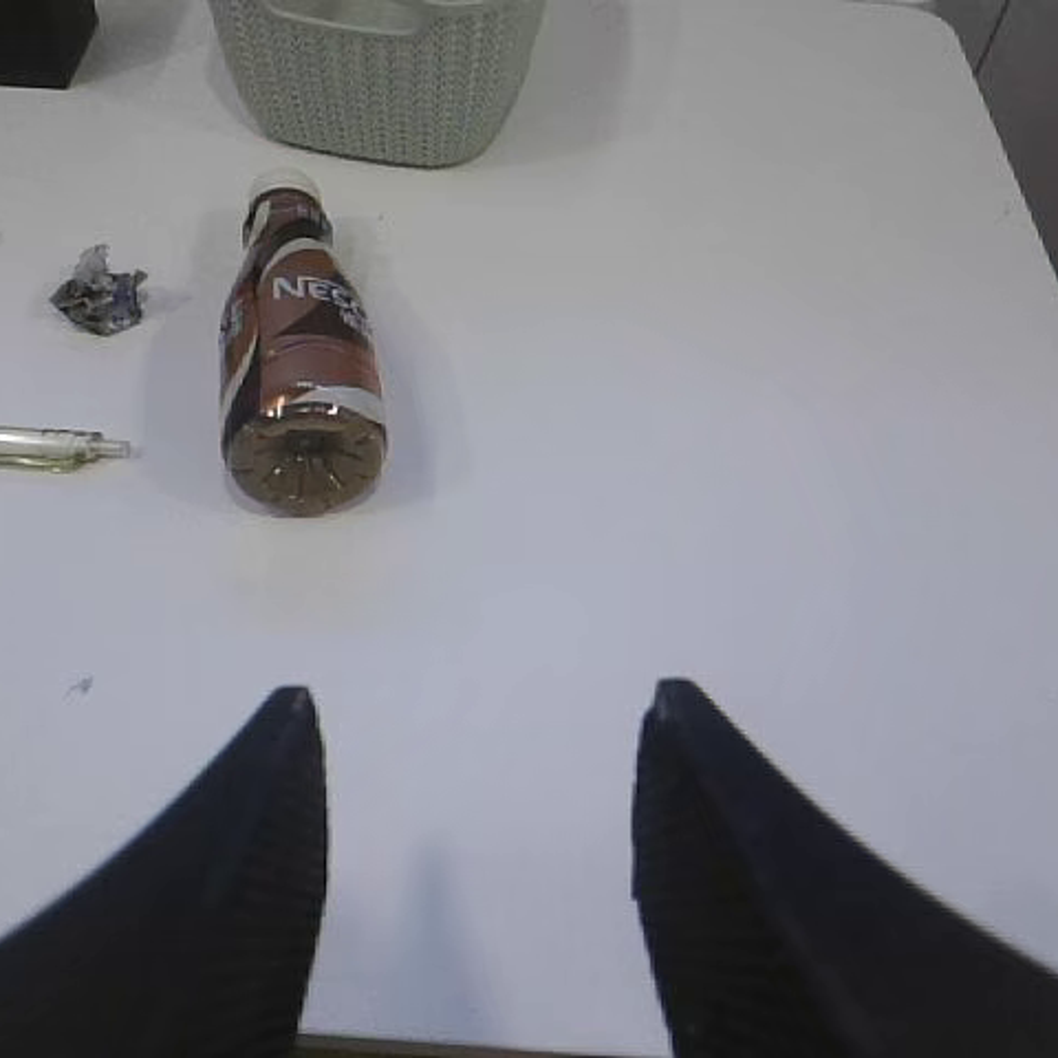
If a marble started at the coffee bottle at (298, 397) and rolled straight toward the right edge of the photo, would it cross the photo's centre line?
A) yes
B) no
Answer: A
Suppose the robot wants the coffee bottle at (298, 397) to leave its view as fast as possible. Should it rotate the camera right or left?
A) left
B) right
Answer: B
